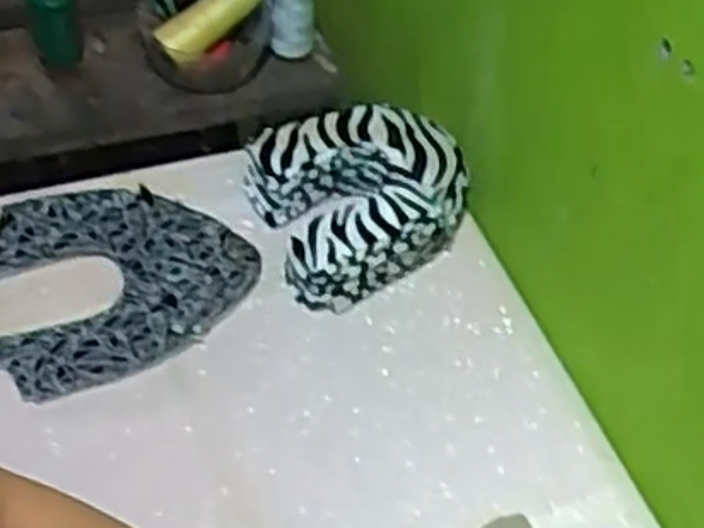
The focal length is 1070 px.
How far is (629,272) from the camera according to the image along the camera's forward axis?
773 mm

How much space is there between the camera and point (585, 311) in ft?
2.710

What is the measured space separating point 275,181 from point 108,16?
0.294 m

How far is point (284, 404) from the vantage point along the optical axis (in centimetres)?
78.7

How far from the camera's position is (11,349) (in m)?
0.792

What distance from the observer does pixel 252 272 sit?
870 millimetres

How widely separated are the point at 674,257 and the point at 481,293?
19.2 centimetres

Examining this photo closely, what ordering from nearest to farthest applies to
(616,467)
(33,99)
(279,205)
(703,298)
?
1. (703,298)
2. (616,467)
3. (279,205)
4. (33,99)

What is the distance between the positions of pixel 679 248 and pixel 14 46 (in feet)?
2.101

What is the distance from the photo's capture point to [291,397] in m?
0.795

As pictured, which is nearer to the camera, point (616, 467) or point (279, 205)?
point (616, 467)

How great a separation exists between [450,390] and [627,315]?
0.145 meters

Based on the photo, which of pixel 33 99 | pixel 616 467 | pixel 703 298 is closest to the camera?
pixel 703 298

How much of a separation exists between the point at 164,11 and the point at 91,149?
5.64 inches

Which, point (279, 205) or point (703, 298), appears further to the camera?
point (279, 205)

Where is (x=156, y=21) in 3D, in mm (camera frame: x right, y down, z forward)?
(-177, -219, 989)

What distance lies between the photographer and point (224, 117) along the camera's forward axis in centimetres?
101.8

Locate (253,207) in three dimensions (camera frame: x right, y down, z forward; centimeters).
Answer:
(-8.2, -4.7, 89.9)

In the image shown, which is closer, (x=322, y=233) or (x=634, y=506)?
(x=634, y=506)

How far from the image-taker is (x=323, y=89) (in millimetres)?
1024

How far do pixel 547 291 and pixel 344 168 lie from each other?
0.196 meters

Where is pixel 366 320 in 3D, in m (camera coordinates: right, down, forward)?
(0.012, 0.045, 0.843)

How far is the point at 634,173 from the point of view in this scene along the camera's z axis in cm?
74.1
